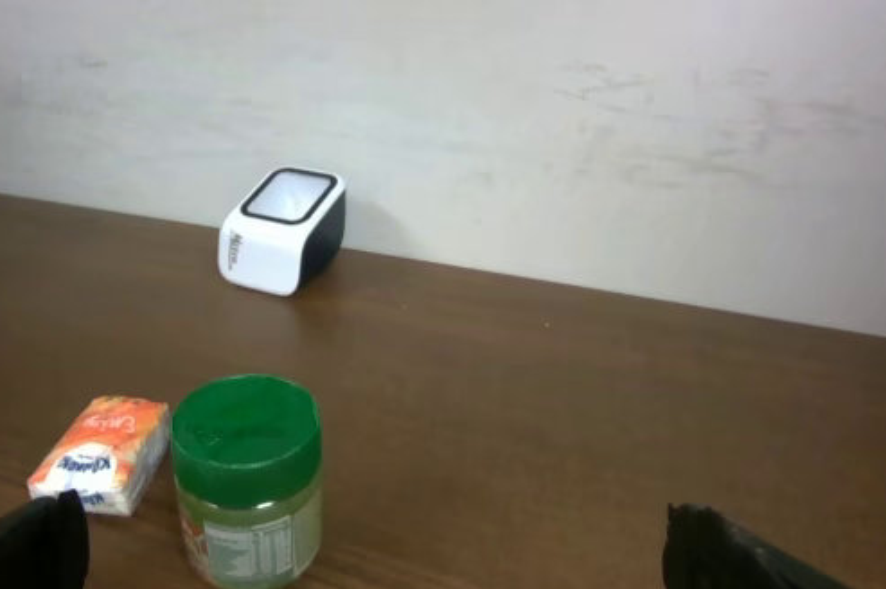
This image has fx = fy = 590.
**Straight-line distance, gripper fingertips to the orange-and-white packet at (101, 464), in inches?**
10.2 in

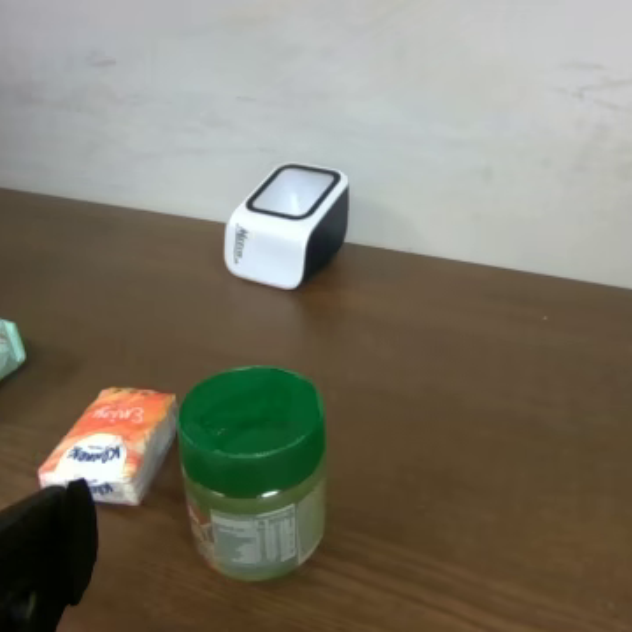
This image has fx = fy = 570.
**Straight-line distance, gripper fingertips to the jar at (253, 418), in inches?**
6.4 in

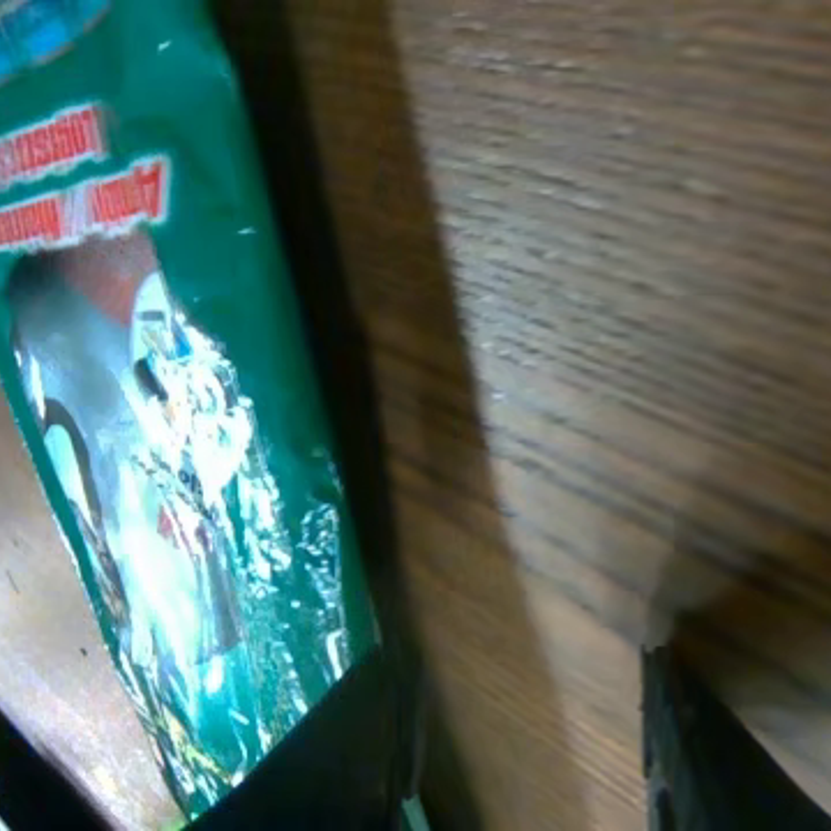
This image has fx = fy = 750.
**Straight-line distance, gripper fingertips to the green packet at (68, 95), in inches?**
3.8 in

